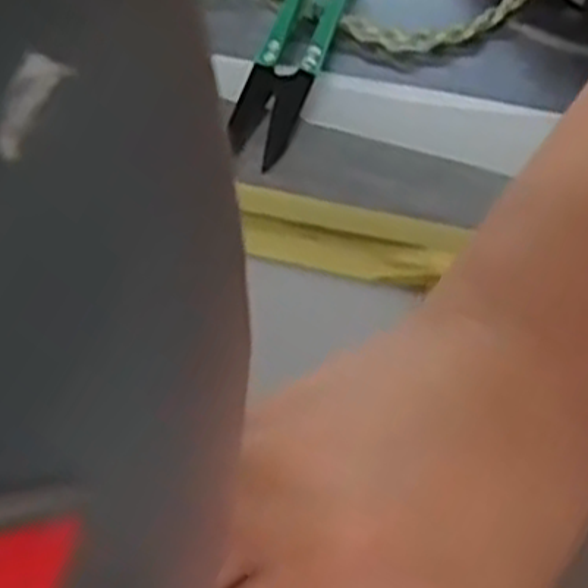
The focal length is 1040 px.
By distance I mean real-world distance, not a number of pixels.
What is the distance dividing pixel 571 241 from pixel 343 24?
16.5cm

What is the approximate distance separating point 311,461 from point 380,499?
15mm

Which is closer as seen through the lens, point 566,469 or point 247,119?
point 566,469

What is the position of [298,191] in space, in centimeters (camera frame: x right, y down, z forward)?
(0.1, -3.2, 32.8)

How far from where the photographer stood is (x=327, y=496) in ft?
0.644

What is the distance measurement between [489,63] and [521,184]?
11.8cm

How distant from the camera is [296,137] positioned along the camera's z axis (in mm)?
343

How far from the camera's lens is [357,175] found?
13.05 inches

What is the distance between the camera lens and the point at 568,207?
239mm

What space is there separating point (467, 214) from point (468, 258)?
3.47 inches

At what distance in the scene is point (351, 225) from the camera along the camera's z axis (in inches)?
12.67

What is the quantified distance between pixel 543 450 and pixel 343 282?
10.8 centimetres

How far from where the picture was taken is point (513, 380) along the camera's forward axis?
22.3 centimetres

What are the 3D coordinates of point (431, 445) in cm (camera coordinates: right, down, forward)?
(2.8, 3.1, 21.3)

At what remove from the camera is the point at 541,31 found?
396 mm

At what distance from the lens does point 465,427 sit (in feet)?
0.709

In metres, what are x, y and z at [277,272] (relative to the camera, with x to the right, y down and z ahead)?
(-0.005, -0.006, 0.314)

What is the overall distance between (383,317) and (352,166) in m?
0.053

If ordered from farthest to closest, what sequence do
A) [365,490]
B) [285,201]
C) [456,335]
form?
[285,201]
[456,335]
[365,490]

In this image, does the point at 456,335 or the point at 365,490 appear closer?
the point at 365,490

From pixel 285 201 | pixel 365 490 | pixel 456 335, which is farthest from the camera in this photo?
pixel 285 201

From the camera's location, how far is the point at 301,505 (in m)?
0.194
